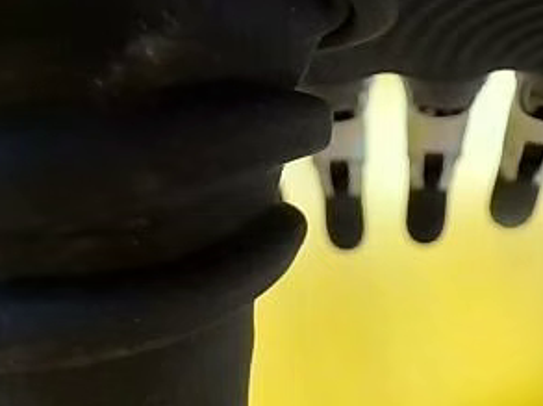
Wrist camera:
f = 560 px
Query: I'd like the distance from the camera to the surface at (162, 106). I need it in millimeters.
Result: 51 millimeters
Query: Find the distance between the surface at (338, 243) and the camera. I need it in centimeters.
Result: 17.9 centimeters
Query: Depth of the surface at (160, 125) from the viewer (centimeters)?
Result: 5.0 centimeters
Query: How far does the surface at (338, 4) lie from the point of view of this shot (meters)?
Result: 0.065 meters
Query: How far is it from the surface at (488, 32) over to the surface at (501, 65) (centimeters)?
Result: 0.9 centimeters
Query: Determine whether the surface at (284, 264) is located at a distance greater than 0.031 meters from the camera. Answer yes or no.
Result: yes
